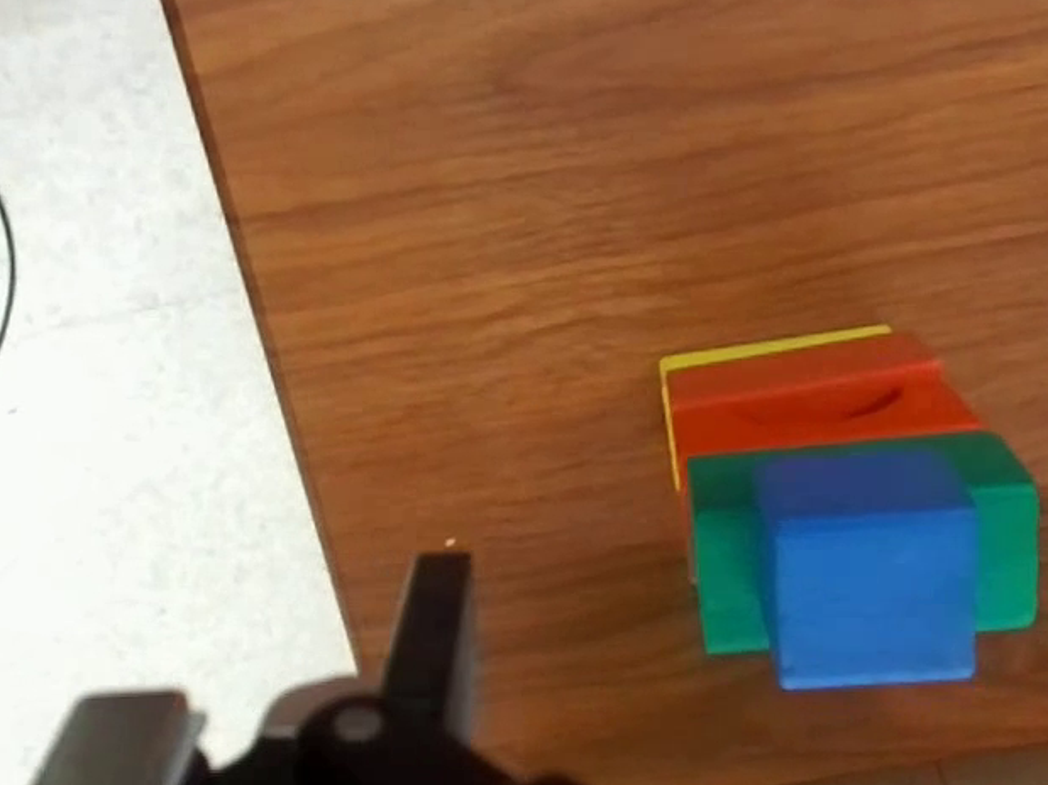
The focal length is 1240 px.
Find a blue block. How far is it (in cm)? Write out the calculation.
Position in the image: (865, 511)
Endpoints: (862, 448), (876, 683)
Apparent size = √((876 − 862)² + (683 − 448)²) = 235 px
Actual size ≈ 4.0 cm
Depth = focal length × actual size ÷ apparent size = 1240 × 4.0 ÷ 235 = 21.1 cm
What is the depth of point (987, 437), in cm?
23.1
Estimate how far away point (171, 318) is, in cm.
110.3
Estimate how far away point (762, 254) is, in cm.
32.6
